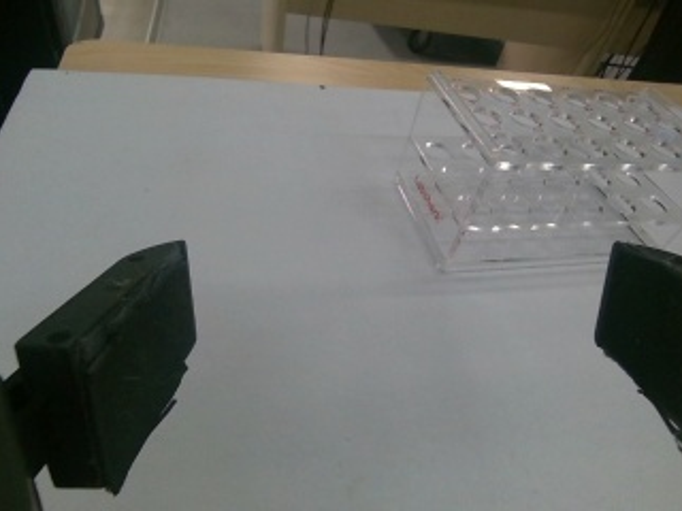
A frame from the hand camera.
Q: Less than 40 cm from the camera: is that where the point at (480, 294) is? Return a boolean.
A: true
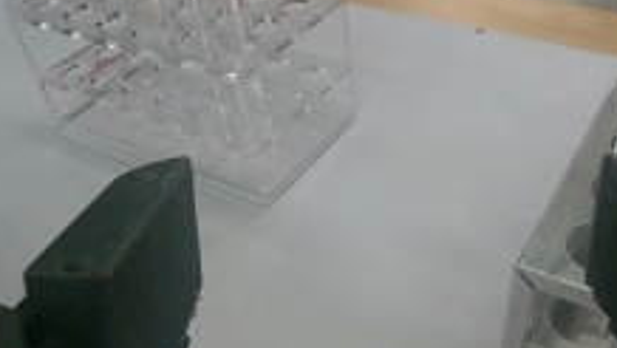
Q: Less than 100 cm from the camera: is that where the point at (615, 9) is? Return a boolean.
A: false
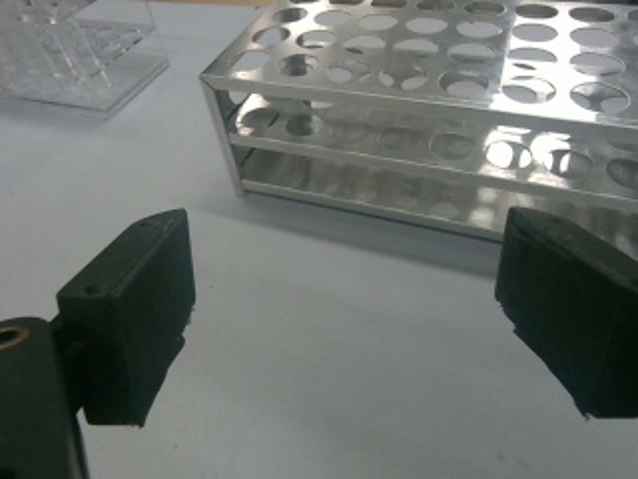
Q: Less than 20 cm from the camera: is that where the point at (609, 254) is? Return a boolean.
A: true
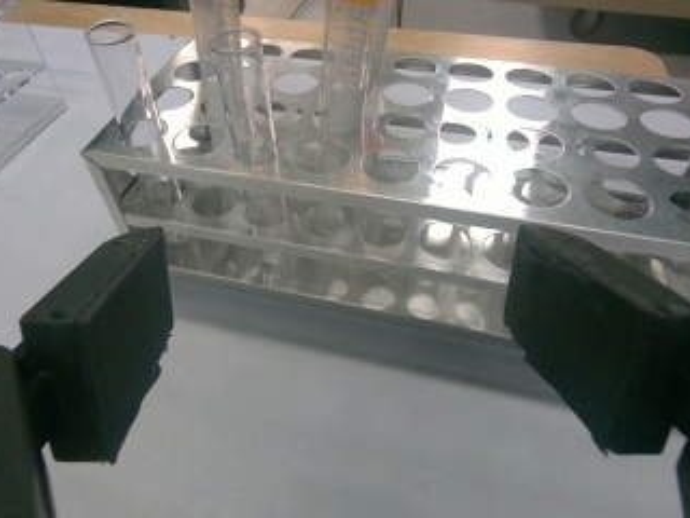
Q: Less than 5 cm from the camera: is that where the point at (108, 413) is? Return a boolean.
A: false
